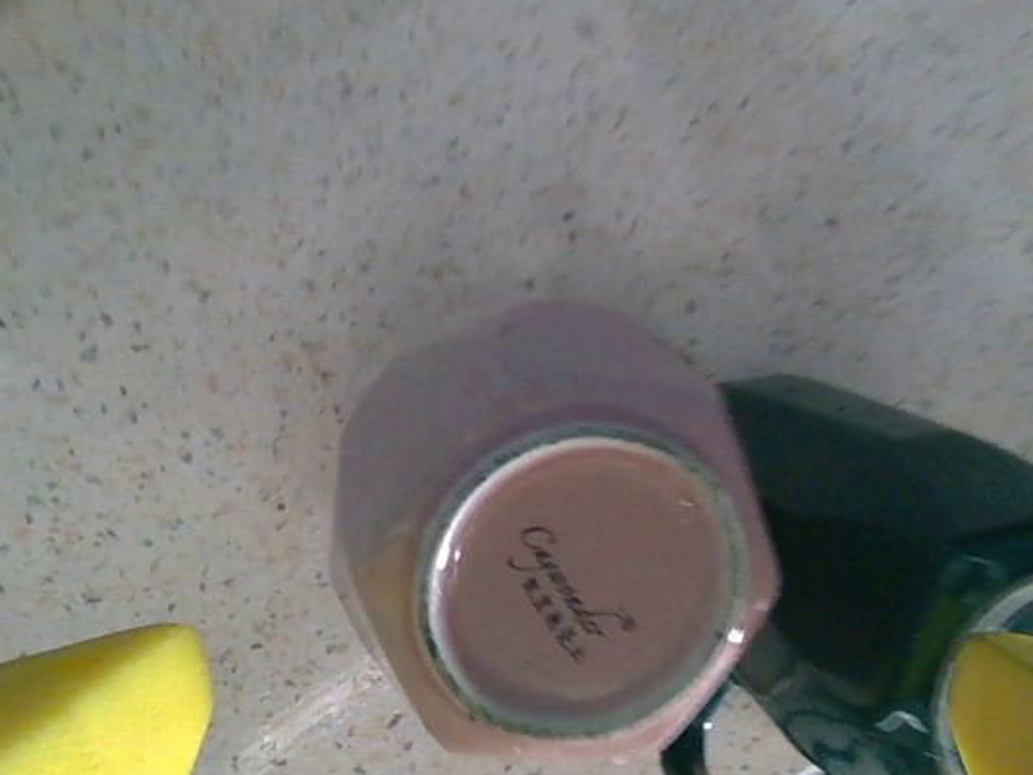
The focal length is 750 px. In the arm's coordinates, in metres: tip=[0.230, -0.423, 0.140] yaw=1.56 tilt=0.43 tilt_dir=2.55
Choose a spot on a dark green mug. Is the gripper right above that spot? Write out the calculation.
Dark green mug: at (920, 538)
Spot straight below the gripper: (556, 629)
Error right in the picture ≈ 0.065 m
Error up in the picture ≈ 0.007 m
Picture right, in the arm's axes = (cos(yaw), sin(yaw)) = (cos(1.56), sin(1.56)) = (0.011, 1.000)
Picture up, in the arm's axes = (-sin(yaw), cos(yaw)) = (-1.000, 0.011)
Move = error right · picture right + error up · picture up = 0.065 · (0.011, 1.000) + 0.007 · (-1.000, 0.011) = (-0.006, 0.065) m
Target = tip + move = (0.230, -0.423) + (-0.006, 0.065) = (0.224, -0.358) m
Length of the move = √((-0.006)² + 0.065²) = 0.065 m
Lined up (within 0.02 m)? 0.065 ≥ 0.02, so no
